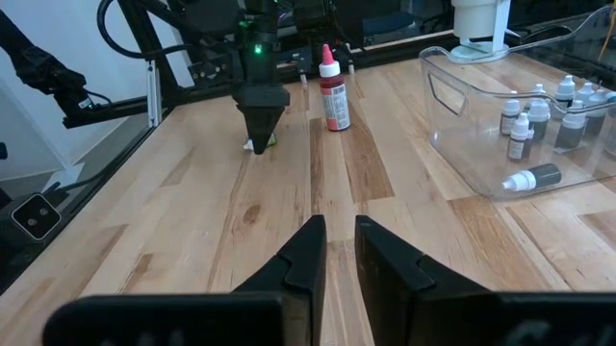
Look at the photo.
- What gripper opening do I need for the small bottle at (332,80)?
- Roughly 3.4 cm.
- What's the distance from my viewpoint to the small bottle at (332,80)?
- Roughly 42.7 cm.
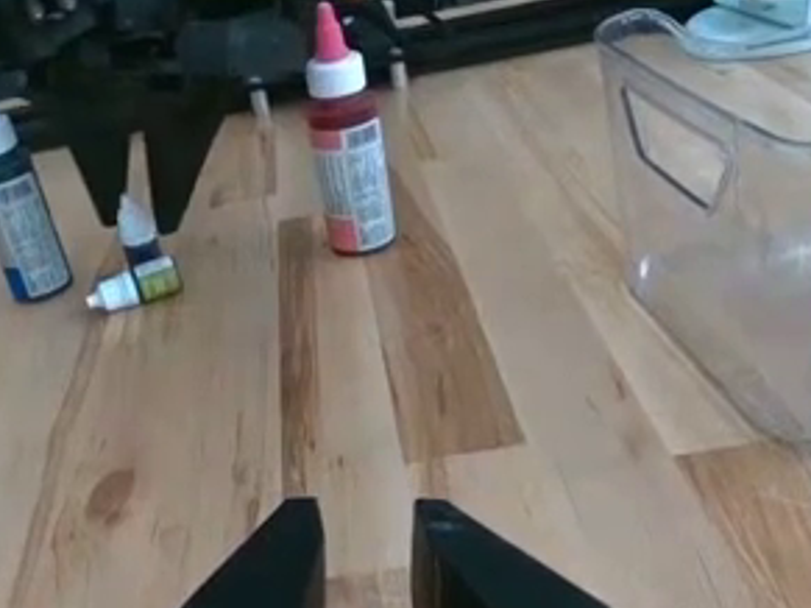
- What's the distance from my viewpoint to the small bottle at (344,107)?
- Roughly 42.7 cm.
